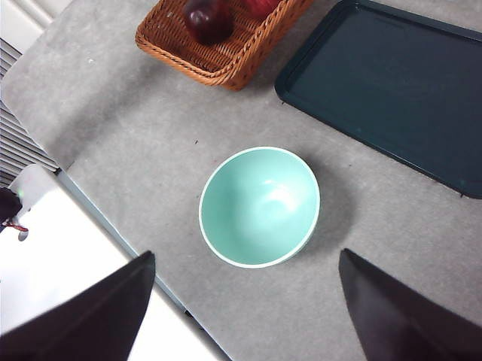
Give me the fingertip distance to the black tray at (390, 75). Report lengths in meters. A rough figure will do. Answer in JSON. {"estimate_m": 0.33}
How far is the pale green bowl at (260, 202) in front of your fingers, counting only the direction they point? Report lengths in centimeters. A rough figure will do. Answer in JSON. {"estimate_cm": 23}
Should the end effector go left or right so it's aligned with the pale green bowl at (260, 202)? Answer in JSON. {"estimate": "right"}
